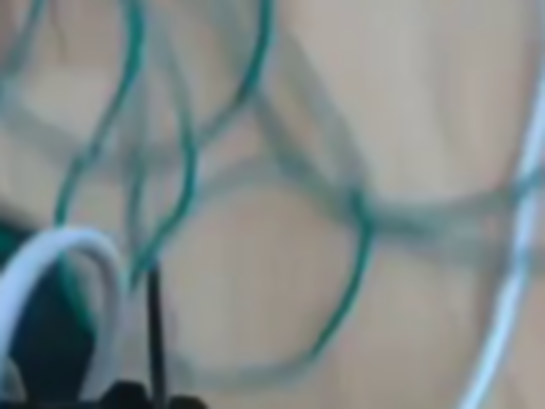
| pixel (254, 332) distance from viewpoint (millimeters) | 216 |
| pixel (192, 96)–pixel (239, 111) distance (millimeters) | 14 |
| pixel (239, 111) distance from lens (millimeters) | 228 |
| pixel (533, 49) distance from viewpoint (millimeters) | 252 |
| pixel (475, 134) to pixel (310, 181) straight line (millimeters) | 48 |
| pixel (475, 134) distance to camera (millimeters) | 243 |
